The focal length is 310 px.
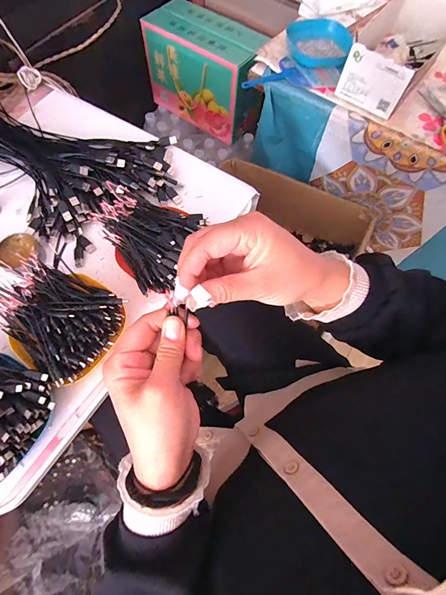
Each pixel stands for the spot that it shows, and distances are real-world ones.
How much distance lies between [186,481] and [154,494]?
3.7 centimetres

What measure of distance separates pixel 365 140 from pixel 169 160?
393 millimetres

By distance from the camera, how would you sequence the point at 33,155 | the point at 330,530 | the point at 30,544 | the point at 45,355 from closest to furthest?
the point at 330,530, the point at 45,355, the point at 33,155, the point at 30,544

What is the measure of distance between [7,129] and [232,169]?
54.0 cm

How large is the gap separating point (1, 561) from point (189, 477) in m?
0.54

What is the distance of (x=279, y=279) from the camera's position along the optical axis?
0.24 meters

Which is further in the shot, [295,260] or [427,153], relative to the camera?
[427,153]

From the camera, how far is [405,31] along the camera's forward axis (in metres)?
0.67

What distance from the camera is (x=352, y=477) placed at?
28.2 centimetres

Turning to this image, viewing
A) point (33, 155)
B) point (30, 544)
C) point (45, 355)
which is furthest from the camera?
point (30, 544)

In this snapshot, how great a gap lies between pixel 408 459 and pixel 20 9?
1289 mm

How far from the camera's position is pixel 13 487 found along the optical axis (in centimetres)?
37.7

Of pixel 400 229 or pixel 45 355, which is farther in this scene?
pixel 400 229

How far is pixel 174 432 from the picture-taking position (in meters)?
0.22

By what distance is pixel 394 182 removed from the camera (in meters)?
0.67

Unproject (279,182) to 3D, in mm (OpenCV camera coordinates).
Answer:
(154, -313, 847)

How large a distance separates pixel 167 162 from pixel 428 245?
2.094ft

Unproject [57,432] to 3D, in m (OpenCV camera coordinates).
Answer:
(-0.209, 0.170, 0.399)

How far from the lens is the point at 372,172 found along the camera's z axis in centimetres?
67.7

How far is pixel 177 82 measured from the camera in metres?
0.90

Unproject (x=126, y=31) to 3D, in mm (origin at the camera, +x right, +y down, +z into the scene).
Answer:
(-266, -733, 841)

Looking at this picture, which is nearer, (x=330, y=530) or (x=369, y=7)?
(x=330, y=530)

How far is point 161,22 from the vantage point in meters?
0.82
